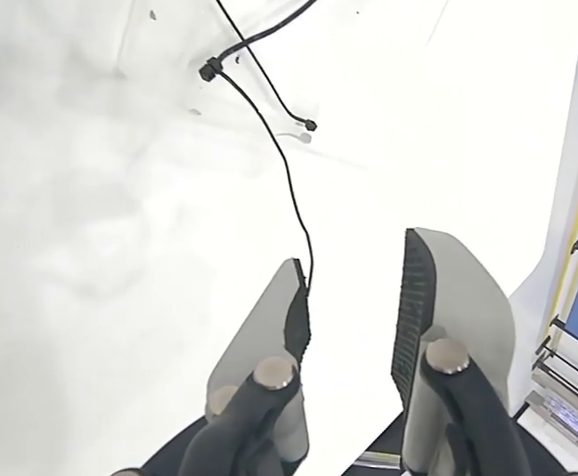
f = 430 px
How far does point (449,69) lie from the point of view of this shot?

That's 252 millimeters.

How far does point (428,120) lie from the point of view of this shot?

That's 267 millimeters.

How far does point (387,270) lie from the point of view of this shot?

That's 337 millimeters.

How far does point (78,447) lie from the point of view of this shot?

That's 248 millimeters.

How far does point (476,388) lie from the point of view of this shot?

That's 74 millimeters.

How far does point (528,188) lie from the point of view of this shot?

That's 415 millimeters.

